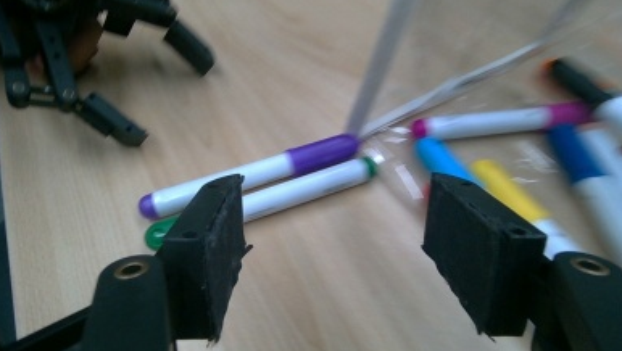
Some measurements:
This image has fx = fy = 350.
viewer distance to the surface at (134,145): 230mm.
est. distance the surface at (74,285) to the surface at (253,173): 109mm.
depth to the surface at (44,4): 199mm.
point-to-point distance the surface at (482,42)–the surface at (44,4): 320mm.
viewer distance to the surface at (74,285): 178mm.
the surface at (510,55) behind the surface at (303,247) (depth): 95mm.
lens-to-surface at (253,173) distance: 203mm.
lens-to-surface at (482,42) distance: 302mm.
